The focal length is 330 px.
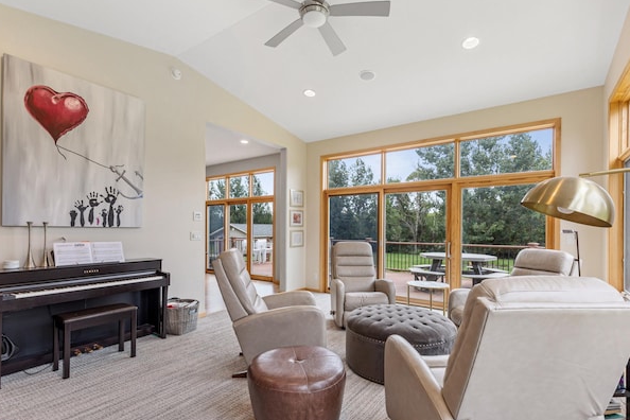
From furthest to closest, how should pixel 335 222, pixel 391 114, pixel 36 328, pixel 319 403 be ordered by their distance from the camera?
1. pixel 335 222
2. pixel 391 114
3. pixel 36 328
4. pixel 319 403

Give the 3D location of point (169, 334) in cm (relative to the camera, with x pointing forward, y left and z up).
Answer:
(381, 171, -146)

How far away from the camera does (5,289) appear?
259cm

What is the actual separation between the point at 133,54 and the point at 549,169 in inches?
210

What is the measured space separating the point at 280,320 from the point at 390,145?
12.6 ft

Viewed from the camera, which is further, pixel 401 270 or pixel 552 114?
pixel 401 270

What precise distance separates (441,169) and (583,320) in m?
4.14

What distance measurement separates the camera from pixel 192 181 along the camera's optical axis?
448cm

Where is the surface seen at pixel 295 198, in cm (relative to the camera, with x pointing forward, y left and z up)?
(618, 38, 21)

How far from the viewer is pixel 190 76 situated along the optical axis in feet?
14.4

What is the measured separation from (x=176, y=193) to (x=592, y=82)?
5236 mm

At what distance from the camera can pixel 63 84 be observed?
3.23m

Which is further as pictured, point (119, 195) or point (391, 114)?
point (391, 114)

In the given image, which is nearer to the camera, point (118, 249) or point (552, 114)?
point (118, 249)

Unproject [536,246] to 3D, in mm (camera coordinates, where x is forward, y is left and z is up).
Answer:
(4387, -2894, -481)

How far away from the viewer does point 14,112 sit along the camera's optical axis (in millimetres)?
2934

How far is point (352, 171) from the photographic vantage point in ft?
20.0

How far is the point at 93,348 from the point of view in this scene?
10.5ft

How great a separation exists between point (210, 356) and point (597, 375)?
2.95 metres

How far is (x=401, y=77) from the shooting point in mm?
4206

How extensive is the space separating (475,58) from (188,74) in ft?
11.6

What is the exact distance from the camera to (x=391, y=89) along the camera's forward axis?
448 centimetres

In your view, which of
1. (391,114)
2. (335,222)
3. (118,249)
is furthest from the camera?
(335,222)
